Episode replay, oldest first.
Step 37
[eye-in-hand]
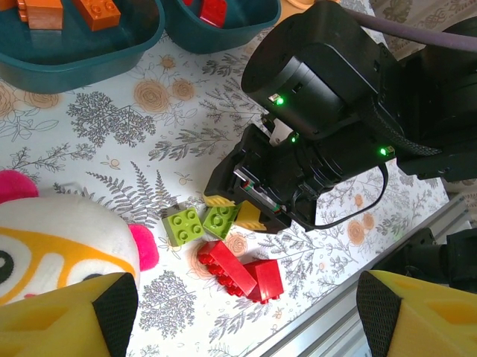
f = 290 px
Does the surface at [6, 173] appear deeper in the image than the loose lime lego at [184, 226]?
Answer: no
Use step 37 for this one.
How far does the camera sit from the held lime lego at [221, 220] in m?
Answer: 0.328
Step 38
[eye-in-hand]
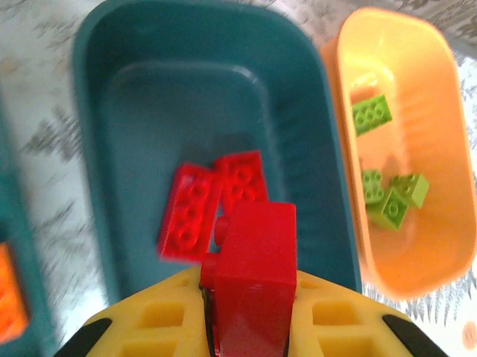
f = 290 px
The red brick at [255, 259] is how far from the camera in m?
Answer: 0.068
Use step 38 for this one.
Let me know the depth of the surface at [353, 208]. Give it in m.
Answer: 0.221
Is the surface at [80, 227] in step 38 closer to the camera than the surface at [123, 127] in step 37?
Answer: yes
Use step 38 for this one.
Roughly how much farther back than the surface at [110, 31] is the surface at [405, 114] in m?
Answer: 0.167
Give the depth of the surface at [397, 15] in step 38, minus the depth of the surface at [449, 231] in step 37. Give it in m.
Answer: -0.364
